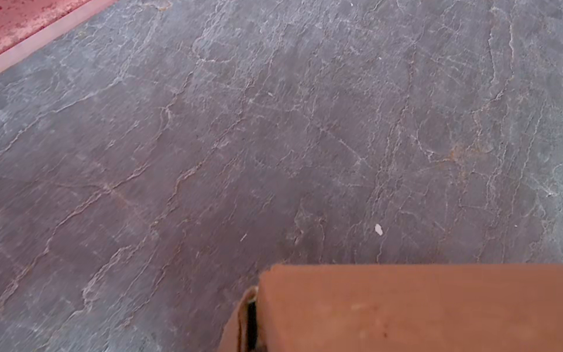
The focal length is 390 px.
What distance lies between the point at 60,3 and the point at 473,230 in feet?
1.227

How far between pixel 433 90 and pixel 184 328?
0.890 ft

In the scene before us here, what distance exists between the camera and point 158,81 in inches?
12.04

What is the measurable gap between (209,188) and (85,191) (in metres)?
0.083

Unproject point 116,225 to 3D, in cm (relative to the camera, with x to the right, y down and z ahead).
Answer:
(-10.9, 2.9, 26.1)

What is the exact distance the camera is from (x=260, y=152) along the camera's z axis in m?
0.299

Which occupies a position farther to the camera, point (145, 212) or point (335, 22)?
point (335, 22)

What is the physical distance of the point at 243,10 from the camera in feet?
1.139

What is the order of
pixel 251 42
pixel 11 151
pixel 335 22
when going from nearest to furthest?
pixel 11 151, pixel 251 42, pixel 335 22

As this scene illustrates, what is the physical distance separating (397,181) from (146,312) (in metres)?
0.199

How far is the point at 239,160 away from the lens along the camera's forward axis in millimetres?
294

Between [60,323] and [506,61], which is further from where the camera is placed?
[506,61]

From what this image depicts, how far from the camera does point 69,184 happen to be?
0.869 ft

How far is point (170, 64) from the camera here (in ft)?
1.027

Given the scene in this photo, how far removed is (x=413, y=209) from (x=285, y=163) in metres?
0.101

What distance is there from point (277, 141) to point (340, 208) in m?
0.067

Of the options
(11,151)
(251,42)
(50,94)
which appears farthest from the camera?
(251,42)

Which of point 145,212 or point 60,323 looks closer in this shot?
point 60,323

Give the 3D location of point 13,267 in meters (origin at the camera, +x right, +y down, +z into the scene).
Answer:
(-0.164, 0.052, 0.241)

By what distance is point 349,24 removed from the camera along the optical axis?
36.4cm

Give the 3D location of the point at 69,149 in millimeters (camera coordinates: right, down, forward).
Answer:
(-150, -18, 274)

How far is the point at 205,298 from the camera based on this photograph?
25.5 cm

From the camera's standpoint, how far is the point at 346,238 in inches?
11.26
